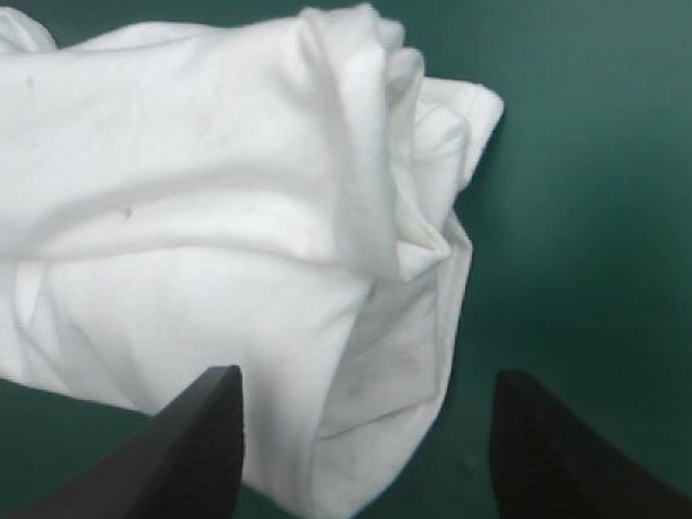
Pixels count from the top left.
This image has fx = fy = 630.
Query: From the camera, how far is the point at (273, 450) in inches?
Result: 5.6 in.
Query: If I'm looking through this camera, how far away is the point at (617, 241) in inches?
Result: 5.9 in.
Query: As seen in the photo, which lies farther from the camera: the point at (395, 423) or the point at (18, 435)?
Result: The point at (18, 435).
Query: Could you estimate how far the point at (491, 76) is from the camera in inches?
Result: 6.3 in.
